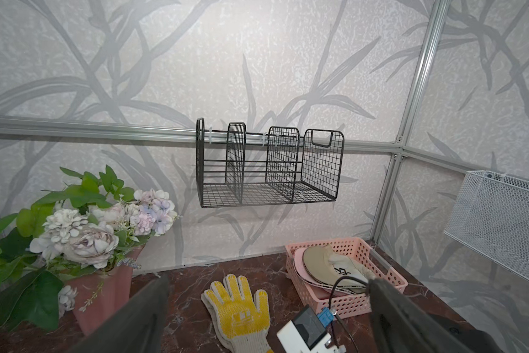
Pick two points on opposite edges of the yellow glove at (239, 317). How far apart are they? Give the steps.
True size ≈ 13.4 cm
Edge pixels: (213, 320), (269, 314)
Size in the image = sqrt((269 - 213)^2 + (320 - 314)^2) = 56 px
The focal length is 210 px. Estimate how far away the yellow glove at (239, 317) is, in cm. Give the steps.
Distance from the camera = focal length * true size / size in the image = 210 * 13.4 / 56 = 50.2 cm
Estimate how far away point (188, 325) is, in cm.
49.2
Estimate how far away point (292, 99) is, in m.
0.657
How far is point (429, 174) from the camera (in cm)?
76.2
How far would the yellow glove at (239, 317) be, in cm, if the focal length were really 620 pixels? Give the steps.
Distance from the camera = focal length * true size / size in the image = 620 * 13.4 / 56 = 148.4 cm
